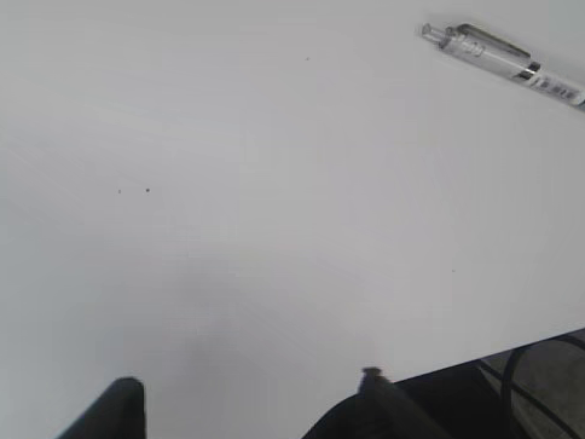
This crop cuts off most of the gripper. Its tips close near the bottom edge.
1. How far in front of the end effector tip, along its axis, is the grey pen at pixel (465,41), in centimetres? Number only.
21.1
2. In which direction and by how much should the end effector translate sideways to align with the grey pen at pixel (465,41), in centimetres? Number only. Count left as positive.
-10.6
